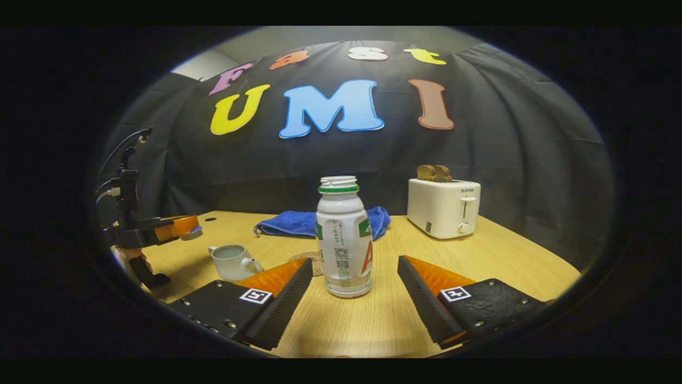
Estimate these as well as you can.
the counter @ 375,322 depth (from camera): 125 mm
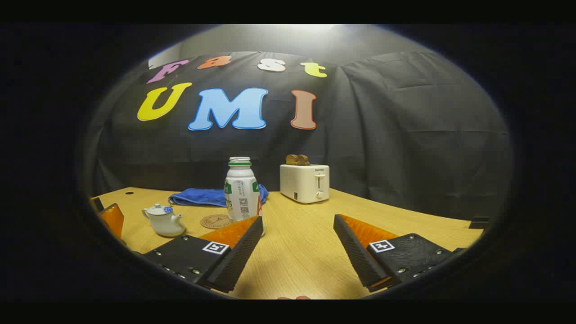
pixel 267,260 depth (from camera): 166 mm
